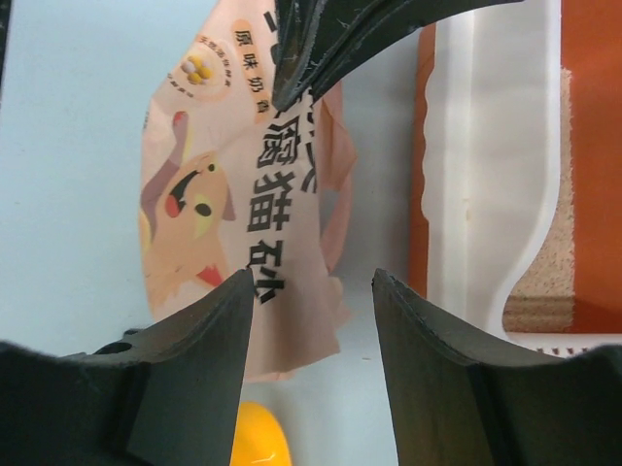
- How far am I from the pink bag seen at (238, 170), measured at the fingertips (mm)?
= 87
